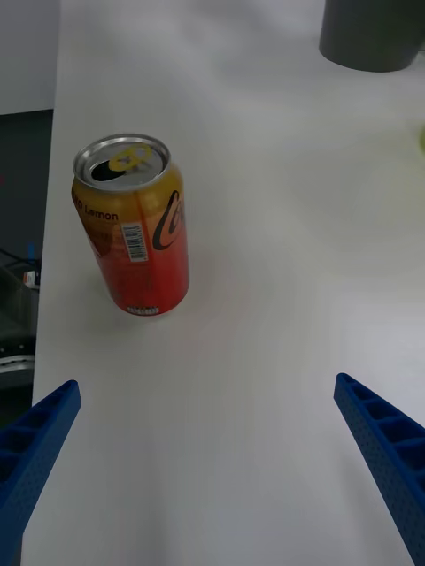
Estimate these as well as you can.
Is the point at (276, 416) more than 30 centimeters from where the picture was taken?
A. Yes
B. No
B. No
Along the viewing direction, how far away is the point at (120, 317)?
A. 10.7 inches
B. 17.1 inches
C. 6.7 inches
A. 10.7 inches
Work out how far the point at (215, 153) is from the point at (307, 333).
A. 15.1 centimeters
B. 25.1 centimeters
B. 25.1 centimeters
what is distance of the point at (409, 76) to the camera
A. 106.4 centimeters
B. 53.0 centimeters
B. 53.0 centimeters
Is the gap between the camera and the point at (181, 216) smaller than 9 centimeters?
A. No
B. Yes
A. No
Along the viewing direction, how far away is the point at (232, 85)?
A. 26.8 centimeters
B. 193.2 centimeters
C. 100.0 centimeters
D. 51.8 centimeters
D. 51.8 centimeters
